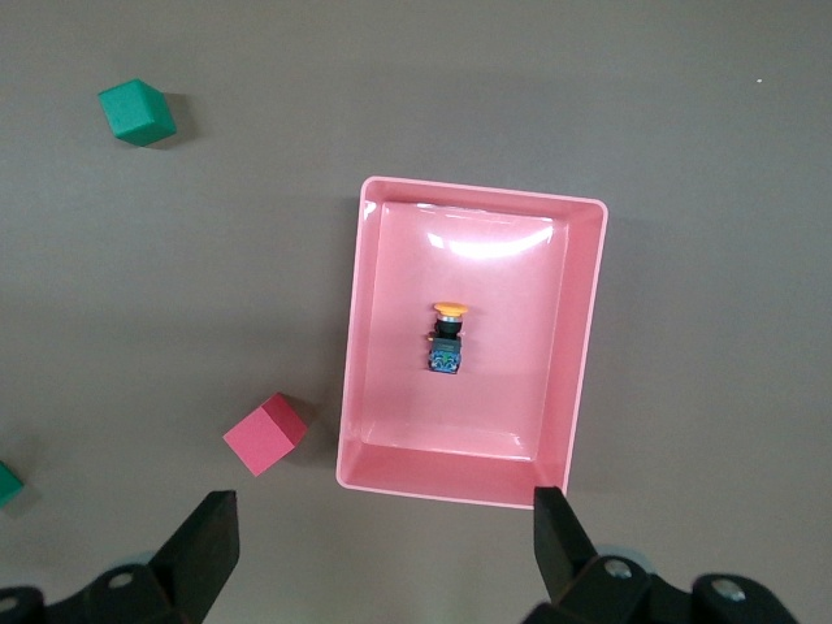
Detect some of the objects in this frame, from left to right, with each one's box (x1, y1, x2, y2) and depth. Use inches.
1. green cube: [99, 79, 177, 147]; 21.1 in
2. pink cube: [224, 394, 307, 476]; 22.0 in
3. pink plastic tray: [337, 177, 607, 508]; 23.0 in
4. toy minifigure: [429, 302, 468, 374]; 22.4 in

